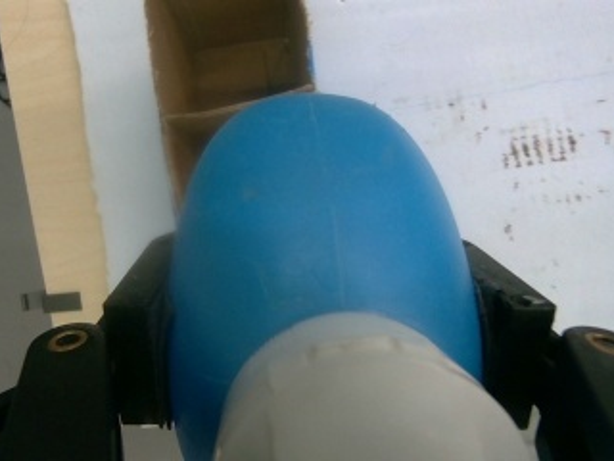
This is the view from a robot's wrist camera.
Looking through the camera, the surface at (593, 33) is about 42.9 cm away.
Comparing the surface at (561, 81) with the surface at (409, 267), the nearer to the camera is the surface at (409, 267).
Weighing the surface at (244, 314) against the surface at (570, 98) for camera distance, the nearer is the surface at (244, 314).
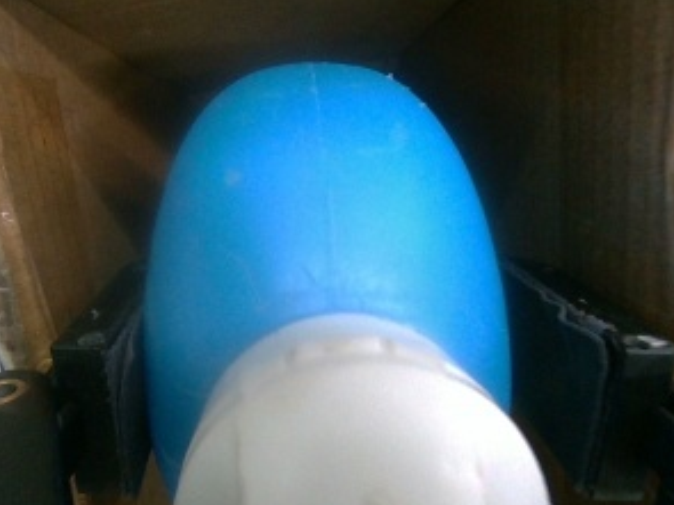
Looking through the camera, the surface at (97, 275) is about 8.0 cm away.
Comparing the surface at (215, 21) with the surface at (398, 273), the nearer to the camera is the surface at (398, 273).
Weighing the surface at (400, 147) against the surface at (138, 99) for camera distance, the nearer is the surface at (400, 147).
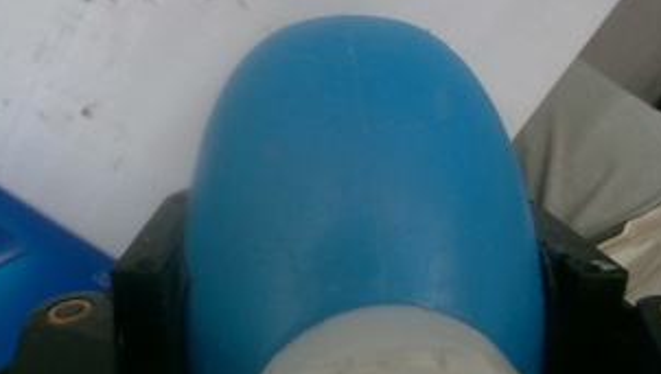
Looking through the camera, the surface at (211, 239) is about 7.8 cm away.
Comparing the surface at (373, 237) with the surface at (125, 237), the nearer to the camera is the surface at (373, 237).
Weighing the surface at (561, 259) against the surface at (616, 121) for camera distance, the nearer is the surface at (561, 259).
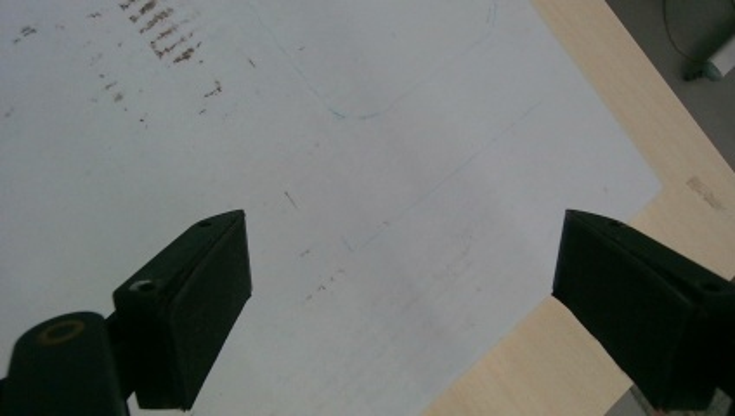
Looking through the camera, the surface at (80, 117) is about 25.8 cm away.
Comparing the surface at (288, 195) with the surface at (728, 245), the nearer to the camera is the surface at (288, 195).
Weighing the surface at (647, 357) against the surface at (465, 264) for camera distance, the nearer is the surface at (647, 357).
